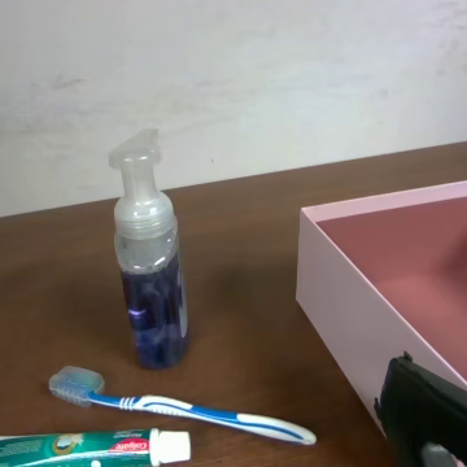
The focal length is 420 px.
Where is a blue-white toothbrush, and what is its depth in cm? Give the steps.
Position in the image: (78, 384)
Endpoints: (51, 379), (304, 444)
Size in the image = √((304 − 51)² + (444 − 379)²) = 261 px
Actual size ≈ 18.5 cm
Distance from the camera = focal length × actual size / size in the image = 420 × 18.5 / 261 = 29.8 cm
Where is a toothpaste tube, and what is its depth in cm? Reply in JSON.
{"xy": [147, 446], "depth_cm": 25.1}
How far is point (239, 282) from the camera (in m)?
0.417
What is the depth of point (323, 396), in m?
0.292
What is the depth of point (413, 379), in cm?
8.3
